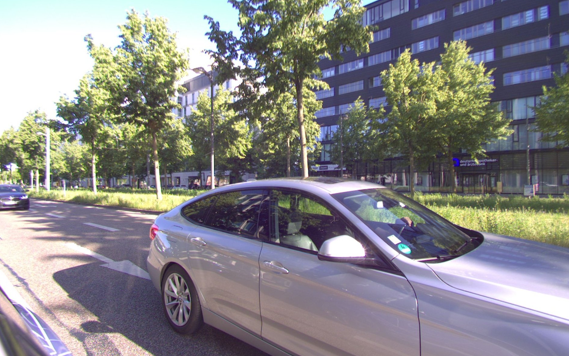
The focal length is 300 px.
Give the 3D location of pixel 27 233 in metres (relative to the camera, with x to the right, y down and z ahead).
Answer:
(-7.94, 1.67, 9.21)

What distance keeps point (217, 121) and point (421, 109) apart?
20118 millimetres

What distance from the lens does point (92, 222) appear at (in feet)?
38.9

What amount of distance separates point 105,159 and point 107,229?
4713 cm

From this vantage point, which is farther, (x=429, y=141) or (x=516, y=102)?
(x=516, y=102)

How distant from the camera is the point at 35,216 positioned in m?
14.3

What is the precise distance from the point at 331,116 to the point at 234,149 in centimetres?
2381

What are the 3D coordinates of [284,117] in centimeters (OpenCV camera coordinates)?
(-4, -457, 2367)

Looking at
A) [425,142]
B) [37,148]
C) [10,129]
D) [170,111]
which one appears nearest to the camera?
[170,111]

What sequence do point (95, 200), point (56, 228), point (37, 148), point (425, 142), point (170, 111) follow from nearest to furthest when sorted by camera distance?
point (56, 228) < point (170, 111) < point (95, 200) < point (425, 142) < point (37, 148)

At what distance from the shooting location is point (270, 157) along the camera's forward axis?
37.1 meters

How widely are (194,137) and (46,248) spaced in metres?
25.9

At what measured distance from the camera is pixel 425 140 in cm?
2728

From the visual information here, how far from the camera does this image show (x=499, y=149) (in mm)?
36480

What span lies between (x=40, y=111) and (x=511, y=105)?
186 ft

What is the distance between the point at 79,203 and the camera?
2130 cm

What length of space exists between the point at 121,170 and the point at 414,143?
6910 centimetres

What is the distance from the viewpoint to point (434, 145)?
88.4ft

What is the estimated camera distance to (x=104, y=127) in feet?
73.7

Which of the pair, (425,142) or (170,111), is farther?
(425,142)

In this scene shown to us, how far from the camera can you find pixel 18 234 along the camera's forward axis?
909cm

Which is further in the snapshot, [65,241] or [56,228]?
[56,228]

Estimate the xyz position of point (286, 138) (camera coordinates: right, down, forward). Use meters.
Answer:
(0.16, -3.26, 25.71)
